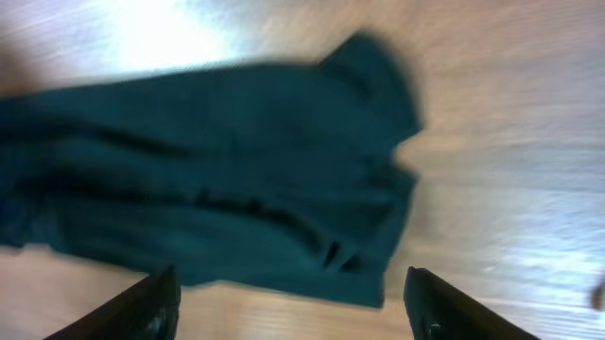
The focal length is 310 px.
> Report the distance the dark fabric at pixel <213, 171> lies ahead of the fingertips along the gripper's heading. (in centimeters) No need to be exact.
16 centimeters
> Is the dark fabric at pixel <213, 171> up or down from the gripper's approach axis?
down
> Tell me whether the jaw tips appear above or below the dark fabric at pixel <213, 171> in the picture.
below
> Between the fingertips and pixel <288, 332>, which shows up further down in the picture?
pixel <288, 332>
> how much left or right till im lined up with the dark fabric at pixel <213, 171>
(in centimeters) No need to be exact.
7 centimeters left
